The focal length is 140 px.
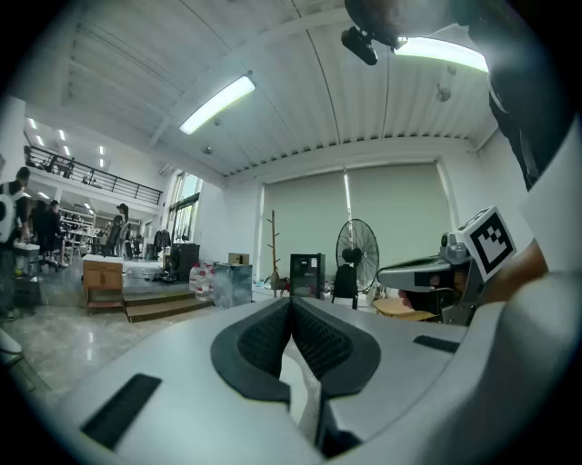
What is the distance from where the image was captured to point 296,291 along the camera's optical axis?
166.1 cm

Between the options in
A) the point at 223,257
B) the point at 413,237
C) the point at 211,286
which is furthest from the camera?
the point at 223,257

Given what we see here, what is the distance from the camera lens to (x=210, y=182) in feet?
10.187

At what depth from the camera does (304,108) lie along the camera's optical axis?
1.554 meters

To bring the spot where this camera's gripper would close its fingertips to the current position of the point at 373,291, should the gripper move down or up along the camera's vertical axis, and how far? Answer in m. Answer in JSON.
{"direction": "down", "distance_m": 0.852}

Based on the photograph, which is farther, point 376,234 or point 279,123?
point 376,234

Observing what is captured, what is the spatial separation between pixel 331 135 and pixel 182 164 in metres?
3.017

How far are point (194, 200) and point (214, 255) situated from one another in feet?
10.091

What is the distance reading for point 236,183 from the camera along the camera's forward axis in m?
3.292

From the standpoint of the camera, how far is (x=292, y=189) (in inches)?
113.06

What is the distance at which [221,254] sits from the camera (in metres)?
3.092

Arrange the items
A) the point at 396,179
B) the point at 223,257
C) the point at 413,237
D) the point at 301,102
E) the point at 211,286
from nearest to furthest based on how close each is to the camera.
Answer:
the point at 301,102 → the point at 413,237 → the point at 396,179 → the point at 211,286 → the point at 223,257

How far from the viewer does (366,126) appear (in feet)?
5.788

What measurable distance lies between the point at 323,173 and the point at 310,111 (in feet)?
3.954

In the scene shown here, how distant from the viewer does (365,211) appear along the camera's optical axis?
2.210 m

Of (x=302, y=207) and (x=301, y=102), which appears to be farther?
(x=302, y=207)

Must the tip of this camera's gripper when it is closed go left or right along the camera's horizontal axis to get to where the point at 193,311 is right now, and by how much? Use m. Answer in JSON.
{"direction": "left", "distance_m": 1.669}

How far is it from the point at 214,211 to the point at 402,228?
431.0 cm

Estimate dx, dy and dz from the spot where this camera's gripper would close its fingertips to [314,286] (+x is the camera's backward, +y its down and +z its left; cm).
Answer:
(-147.9, 65.5, -28.5)

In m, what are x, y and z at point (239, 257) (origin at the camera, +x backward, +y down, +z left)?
(-2.716, 0.598, 1.042)

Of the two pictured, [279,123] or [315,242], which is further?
[315,242]

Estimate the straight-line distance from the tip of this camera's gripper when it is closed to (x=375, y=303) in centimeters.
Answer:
182.6

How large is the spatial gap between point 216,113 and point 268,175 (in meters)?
1.702

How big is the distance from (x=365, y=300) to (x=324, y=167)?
7.753 feet

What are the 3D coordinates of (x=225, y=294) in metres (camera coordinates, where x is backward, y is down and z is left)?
(-2.153, 1.165, 1.141)

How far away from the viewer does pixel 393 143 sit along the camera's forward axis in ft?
6.124

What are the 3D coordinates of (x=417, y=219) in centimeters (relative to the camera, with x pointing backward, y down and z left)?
(-180.1, -15.4, -211.8)
